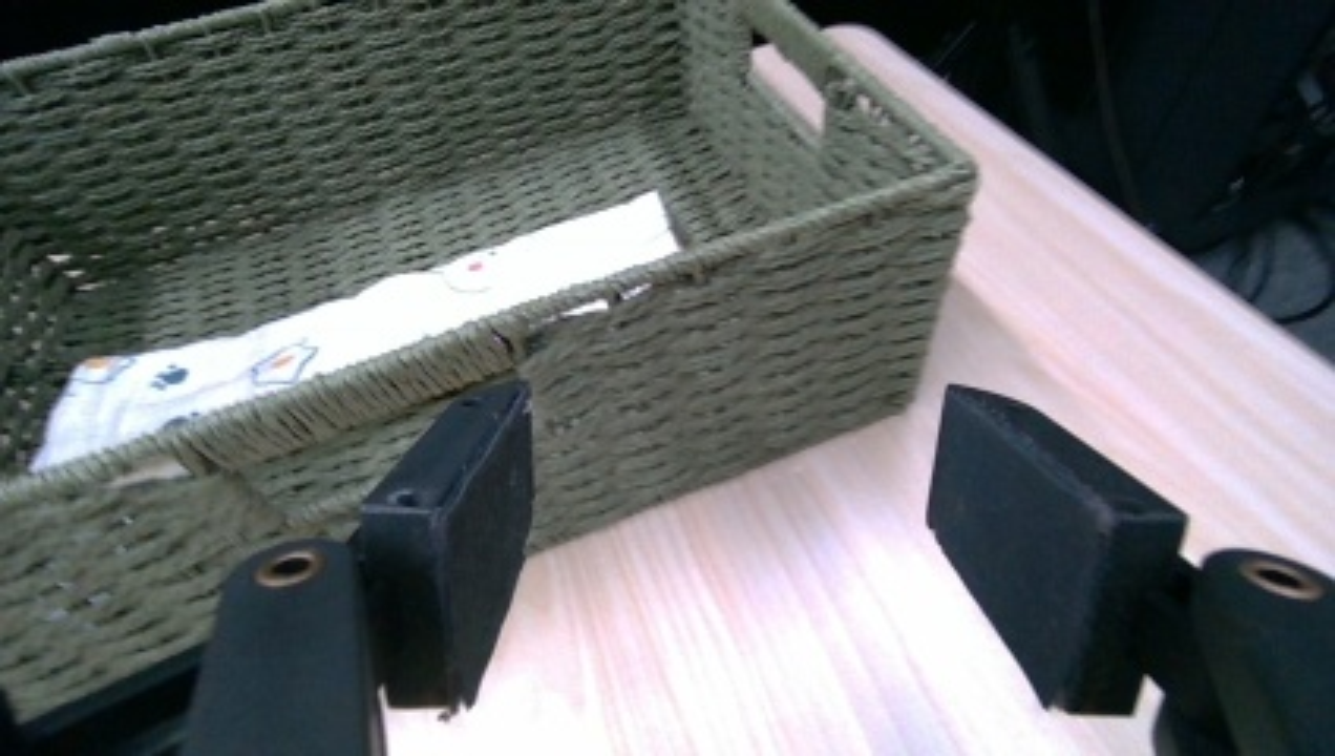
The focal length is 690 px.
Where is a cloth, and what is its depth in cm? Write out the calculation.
Position in the image: (130, 395)
Opposite edges: (50, 419), (665, 213)
Size in pixels = √((665 - 50)² + (419 - 213)²) = 649 px
Actual size ≈ 28.6 cm
Distance from the camera = focal length · actual size / size in pixels = 690 · 28.6 / 649 = 30.4 cm
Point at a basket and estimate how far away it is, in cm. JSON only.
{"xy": [266, 152], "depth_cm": 36.6}
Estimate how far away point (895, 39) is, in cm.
131.2
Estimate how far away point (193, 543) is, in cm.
19.5
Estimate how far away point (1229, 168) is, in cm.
104.7
